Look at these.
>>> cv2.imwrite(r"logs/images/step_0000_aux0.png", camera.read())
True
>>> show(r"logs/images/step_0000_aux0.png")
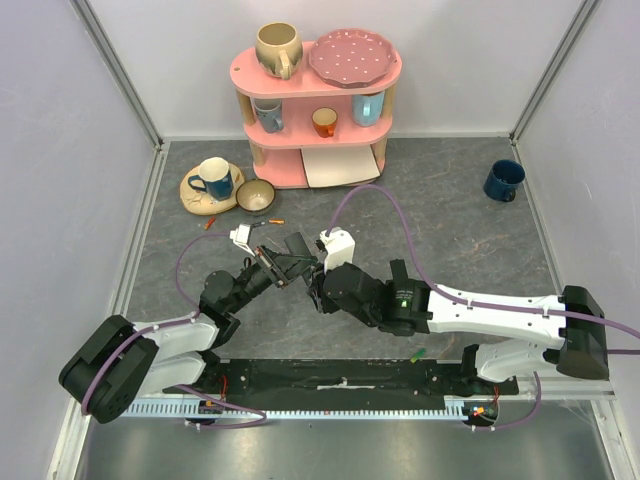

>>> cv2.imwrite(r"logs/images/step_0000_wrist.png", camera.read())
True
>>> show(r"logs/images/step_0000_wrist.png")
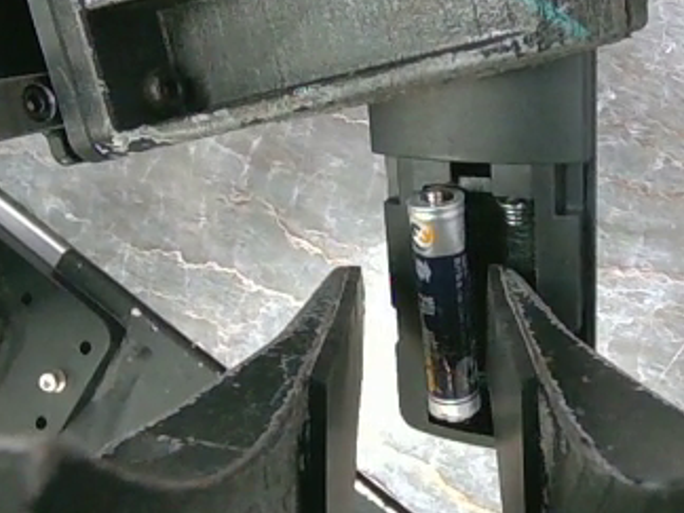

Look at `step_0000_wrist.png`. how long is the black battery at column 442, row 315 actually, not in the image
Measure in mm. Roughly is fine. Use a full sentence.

End to end, the black battery at column 442, row 315 spans about 43 millimeters.

